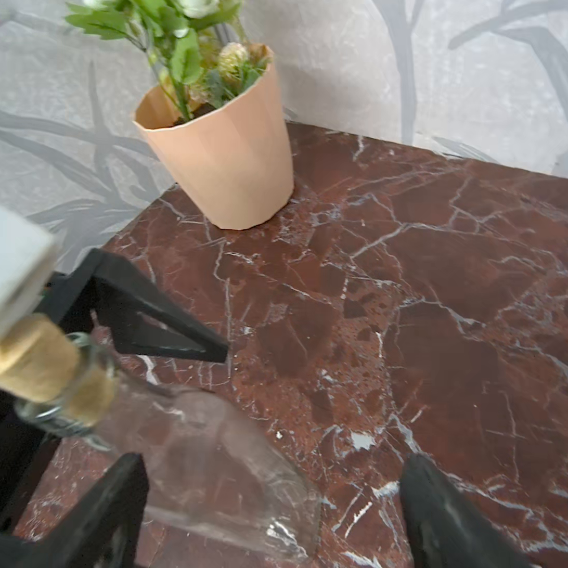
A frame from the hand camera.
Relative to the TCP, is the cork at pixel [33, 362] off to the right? No
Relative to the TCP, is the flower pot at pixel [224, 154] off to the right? No
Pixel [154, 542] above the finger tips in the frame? No
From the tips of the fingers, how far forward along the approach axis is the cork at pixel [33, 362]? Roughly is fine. 2 cm
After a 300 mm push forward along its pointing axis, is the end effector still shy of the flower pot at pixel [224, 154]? Yes
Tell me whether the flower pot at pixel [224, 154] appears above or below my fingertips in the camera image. Above
